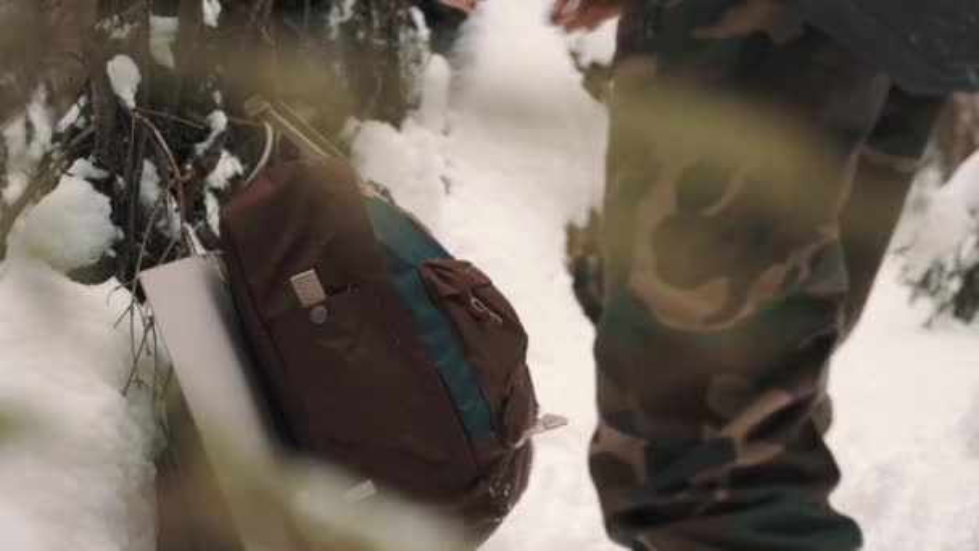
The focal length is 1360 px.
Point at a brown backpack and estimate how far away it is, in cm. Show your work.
Pixel: (382, 343)
Opposite edges: (250, 182), (514, 501)
Size in the image = sqrt((514 - 250)^2 + (501 - 182)^2) = 414 px
True size ≈ 43.0 cm
Distance = focal length * true size / size in the image = 1360 * 43.0 / 414 = 141.3 cm
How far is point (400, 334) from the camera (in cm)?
140.2
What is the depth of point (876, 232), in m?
1.081
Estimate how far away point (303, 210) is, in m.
1.404
